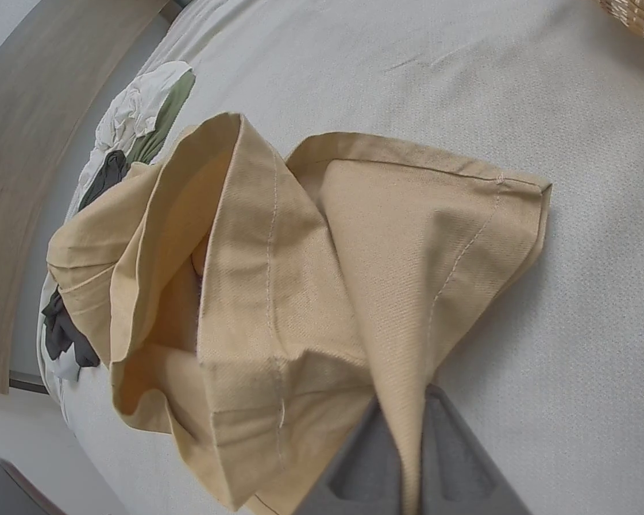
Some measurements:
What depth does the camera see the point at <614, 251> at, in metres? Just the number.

0.083

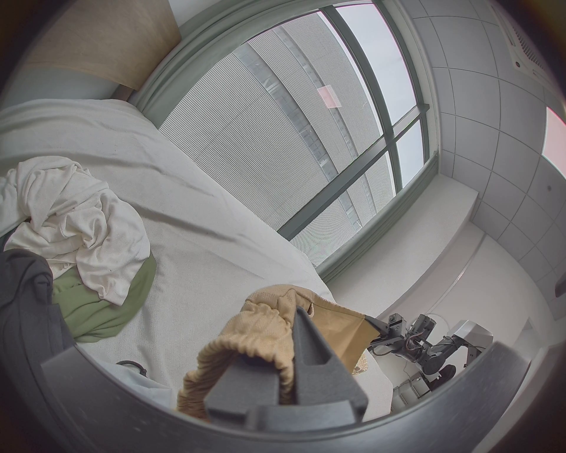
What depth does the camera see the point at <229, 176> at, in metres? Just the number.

1.050

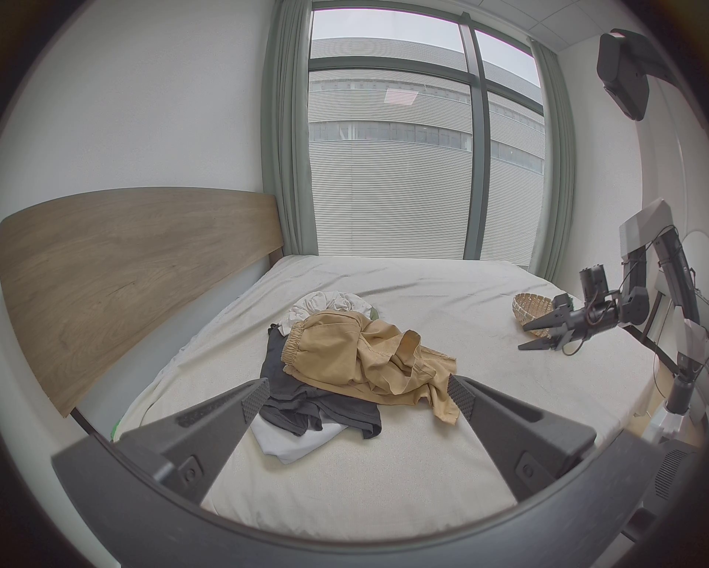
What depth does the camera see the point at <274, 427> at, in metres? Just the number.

0.250

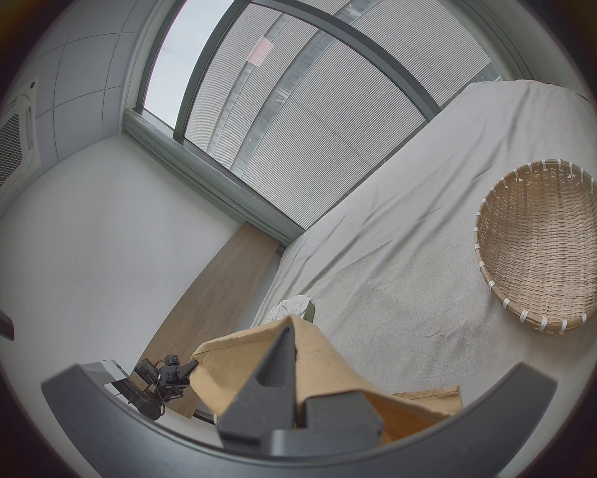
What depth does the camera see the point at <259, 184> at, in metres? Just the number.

1.358

